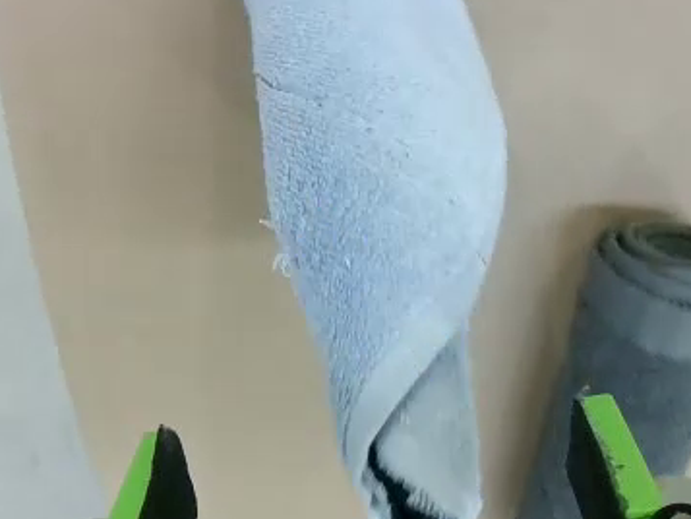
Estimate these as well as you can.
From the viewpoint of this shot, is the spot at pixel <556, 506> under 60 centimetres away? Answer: Yes.
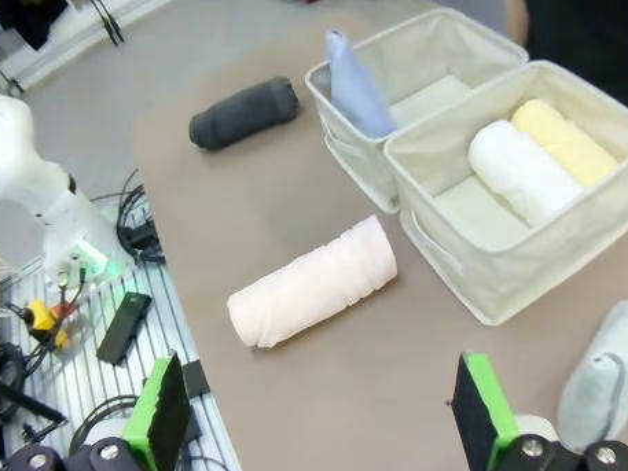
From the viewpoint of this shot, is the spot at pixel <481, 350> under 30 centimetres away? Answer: No.
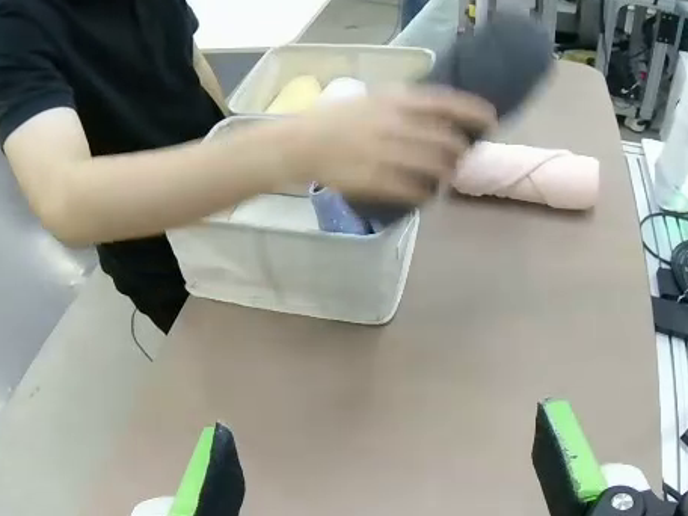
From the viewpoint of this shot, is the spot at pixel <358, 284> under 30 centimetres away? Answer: No.
